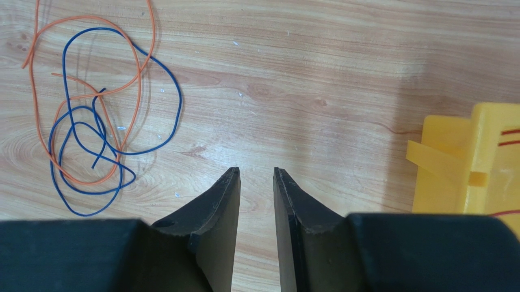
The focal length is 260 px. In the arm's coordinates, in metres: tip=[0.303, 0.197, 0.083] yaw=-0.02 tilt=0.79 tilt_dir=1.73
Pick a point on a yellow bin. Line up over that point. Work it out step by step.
Yellow bin: at (464, 156)
Spot straight below the gripper: (271, 157)
Offset right in the picture: about 0.101 m
Offset up in the picture: about 0.014 m
Picture right, in the arm's axes = (cos(yaw), sin(yaw)) = (cos(-0.02), sin(-0.02)) = (1.000, -0.020)
Picture up, in the arm's axes = (-sin(yaw), cos(yaw)) = (0.020, 1.000)
Move = offset right * picture right + offset up * picture up = 0.101 * (1.000, -0.020) + 0.014 * (0.020, 1.000) = (0.101, 0.012) m
Target = tip + move = (0.303, 0.197) + (0.101, 0.012) = (0.404, 0.209) m
Length of the move = sqrt(0.101^2 + 0.012^2) = 0.102 m
Lined up before moving (within 0.02 m)? 0.102 >= 0.02, so no
